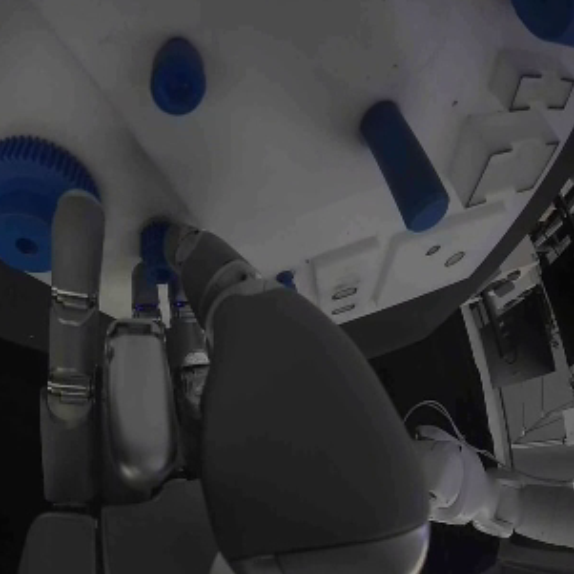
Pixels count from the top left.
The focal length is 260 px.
**Question:** Find a blue gear. Give the pixel, then the depth in cm. Answer in JSON.
**Answer:** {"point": [18, 195], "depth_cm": 5.6}

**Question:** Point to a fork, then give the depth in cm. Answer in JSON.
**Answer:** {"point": null, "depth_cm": null}

**Question:** The spot at pixel (338,82) vs the spot at pixel (262,180): is the first one farther from the camera? Answer in JSON.
**Answer:** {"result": false}

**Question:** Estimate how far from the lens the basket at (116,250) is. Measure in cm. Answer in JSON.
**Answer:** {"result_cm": null}

